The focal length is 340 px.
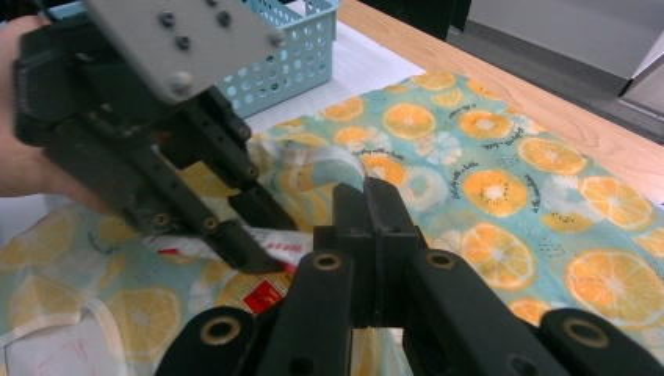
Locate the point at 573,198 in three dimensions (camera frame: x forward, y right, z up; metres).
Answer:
(0.258, 0.185, -0.008)

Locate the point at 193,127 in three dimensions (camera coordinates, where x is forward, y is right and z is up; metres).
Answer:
(0.173, -0.070, 0.031)

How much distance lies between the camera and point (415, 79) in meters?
0.371

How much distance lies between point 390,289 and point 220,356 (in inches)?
1.70

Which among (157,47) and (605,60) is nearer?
(157,47)

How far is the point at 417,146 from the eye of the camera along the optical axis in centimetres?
31.1

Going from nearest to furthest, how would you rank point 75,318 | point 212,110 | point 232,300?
point 212,110 → point 232,300 → point 75,318

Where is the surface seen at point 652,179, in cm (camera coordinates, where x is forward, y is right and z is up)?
(30.1, 28.6, 0.7)

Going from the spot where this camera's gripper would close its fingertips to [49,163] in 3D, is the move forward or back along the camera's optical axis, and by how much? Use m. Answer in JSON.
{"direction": "forward", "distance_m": 0.020}

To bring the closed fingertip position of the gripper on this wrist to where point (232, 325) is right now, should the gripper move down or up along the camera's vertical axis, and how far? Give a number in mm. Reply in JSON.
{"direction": "down", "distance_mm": 18}

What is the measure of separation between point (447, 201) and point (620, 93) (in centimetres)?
152.1

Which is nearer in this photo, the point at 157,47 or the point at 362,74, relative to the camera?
the point at 157,47

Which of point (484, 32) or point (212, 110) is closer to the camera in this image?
point (212, 110)

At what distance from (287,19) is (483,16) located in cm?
157.3

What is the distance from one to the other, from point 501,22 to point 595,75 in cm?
47.1

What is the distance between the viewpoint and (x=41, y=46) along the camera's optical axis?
4.56 inches

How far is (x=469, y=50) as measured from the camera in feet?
5.401

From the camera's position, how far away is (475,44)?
1685mm

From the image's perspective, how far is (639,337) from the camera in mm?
200

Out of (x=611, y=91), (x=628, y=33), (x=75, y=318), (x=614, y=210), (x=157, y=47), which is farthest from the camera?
(x=611, y=91)

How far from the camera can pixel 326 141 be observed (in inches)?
12.53

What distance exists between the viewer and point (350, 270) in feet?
0.232

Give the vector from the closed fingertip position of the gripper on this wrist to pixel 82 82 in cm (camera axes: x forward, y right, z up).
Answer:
(1.3, -10.1, 4.6)

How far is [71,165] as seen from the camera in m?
0.127

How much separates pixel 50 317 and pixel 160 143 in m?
0.151

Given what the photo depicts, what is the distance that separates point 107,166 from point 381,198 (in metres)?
0.106

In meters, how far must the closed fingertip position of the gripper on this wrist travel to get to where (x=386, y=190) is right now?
0.012
